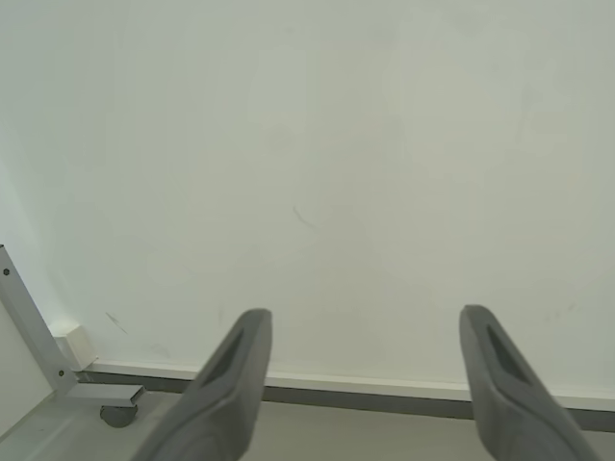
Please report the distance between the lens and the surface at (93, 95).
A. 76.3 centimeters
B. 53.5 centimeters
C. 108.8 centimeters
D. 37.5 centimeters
A
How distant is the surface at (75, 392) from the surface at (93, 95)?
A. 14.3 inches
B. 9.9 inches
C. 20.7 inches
C
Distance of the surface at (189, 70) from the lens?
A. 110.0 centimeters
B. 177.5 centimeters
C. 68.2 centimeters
C
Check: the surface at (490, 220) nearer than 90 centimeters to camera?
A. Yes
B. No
A
